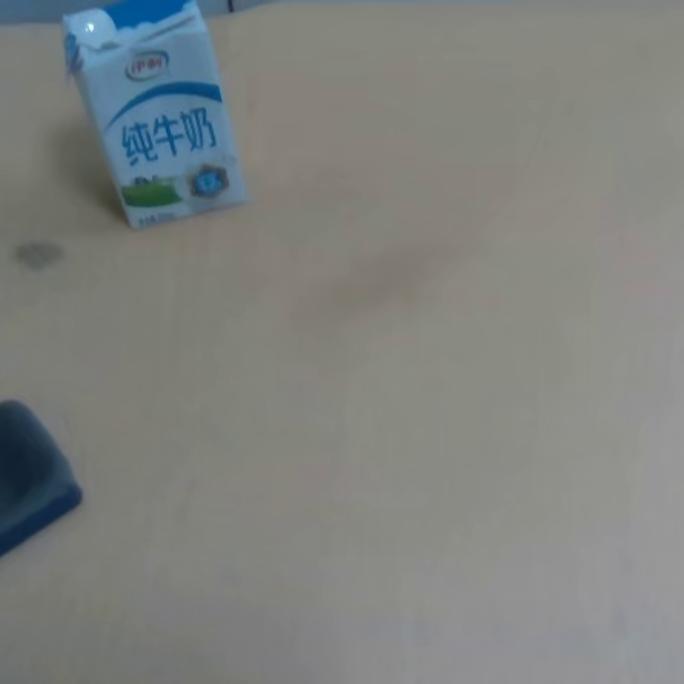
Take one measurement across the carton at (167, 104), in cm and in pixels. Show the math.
Real span ~ 6.3 cm
Endpoints: (94, 123), (221, 91)
Span in pixels = sqrt((221 - 94)**2 + (123 - 91)**2) = 131 px
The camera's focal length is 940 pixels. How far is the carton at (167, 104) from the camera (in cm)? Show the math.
Depth = focal length * real span / span in pixels = 940 * 6.3 / 131 = 45.2 cm
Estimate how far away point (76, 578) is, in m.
0.395
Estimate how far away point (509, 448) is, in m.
0.433
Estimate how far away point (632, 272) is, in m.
0.496
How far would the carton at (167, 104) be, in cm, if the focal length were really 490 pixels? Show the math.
Depth = focal length * real span / span in pixels = 490 * 6.3 / 131 = 23.6 cm
